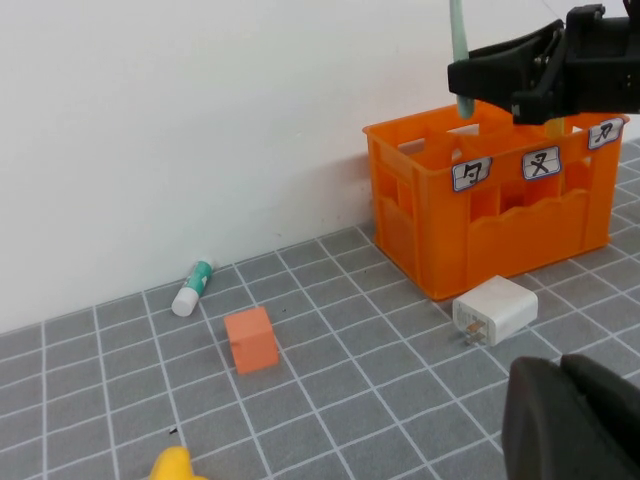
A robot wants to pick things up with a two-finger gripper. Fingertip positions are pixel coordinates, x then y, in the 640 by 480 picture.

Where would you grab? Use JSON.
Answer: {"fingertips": [[220, 358], [285, 339]]}

